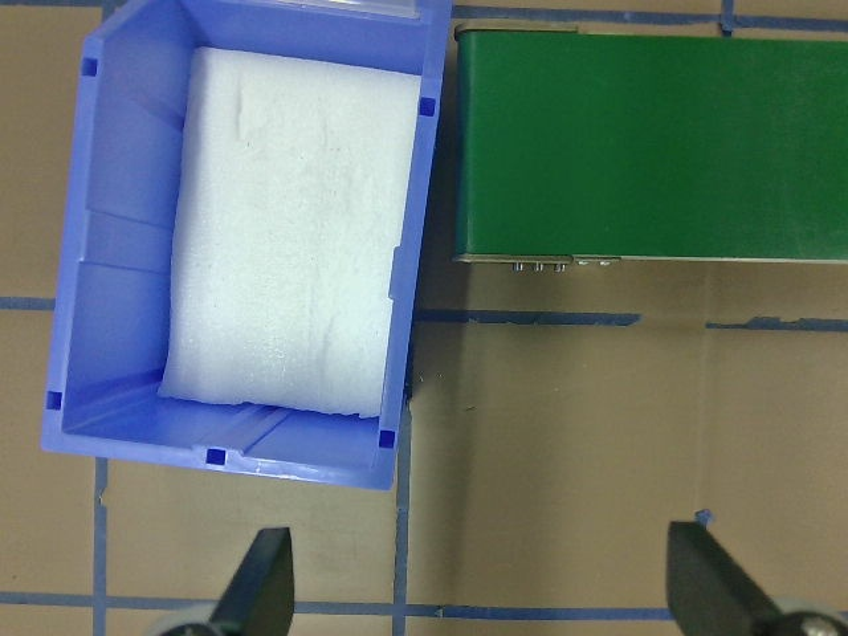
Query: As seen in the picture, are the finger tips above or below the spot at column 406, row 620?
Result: In the picture, the finger tips are above the spot at column 406, row 620.
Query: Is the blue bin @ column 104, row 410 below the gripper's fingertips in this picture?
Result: No.
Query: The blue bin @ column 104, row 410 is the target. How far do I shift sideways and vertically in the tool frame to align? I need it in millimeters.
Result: Move 218 mm left and 25 mm down.
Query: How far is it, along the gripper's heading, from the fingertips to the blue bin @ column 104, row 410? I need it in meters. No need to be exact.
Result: 0.22 m or so.
